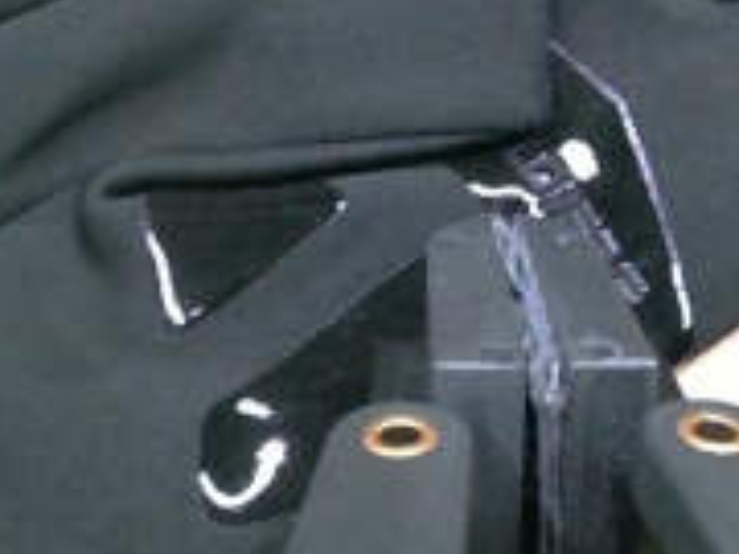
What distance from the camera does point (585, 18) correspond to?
0.138m

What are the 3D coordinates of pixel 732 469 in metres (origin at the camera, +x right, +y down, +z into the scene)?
(0.026, 0.014, 0.063)

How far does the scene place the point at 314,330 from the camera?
0.112m

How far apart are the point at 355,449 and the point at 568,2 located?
98mm

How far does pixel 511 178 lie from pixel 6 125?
79 millimetres

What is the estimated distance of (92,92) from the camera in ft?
0.464

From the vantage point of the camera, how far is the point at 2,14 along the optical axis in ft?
0.550

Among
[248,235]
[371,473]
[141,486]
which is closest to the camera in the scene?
[371,473]

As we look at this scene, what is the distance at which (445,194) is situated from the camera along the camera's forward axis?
0.125m

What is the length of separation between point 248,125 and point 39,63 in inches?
1.55

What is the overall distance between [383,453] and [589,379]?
0.018m

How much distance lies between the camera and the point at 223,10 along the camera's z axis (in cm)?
13.9

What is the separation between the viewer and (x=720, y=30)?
0.132 metres

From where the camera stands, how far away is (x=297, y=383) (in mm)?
106

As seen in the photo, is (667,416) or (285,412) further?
(285,412)

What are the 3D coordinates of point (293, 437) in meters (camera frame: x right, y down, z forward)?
(-0.008, 0.018, 0.102)

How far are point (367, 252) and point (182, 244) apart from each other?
25mm

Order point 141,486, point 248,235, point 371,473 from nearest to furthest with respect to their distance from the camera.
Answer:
point 371,473, point 141,486, point 248,235

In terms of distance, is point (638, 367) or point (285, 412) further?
point (285, 412)

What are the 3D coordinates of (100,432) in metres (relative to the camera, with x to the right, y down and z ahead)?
(-0.030, 0.018, 0.105)

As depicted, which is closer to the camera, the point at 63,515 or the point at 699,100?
the point at 63,515

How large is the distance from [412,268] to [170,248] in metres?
0.033

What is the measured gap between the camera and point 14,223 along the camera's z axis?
0.136 m
